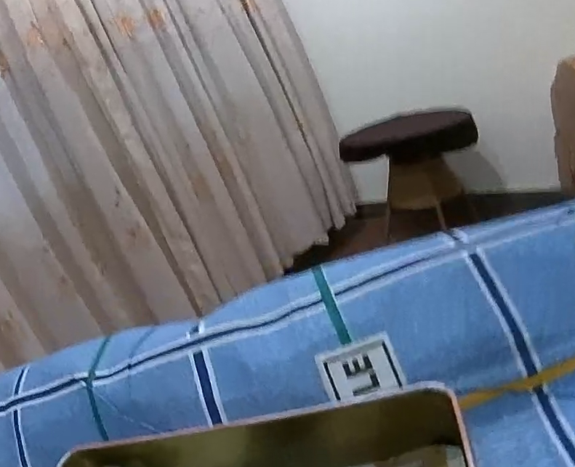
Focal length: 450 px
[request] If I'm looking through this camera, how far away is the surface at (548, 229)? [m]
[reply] 0.22 meters
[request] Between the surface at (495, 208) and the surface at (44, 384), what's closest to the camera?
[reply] The surface at (44, 384)
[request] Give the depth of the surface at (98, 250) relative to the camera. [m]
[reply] 1.28 meters
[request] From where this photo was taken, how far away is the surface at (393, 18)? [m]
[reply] 2.05 meters
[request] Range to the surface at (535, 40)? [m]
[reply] 1.78 meters
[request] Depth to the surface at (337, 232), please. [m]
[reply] 2.39 meters
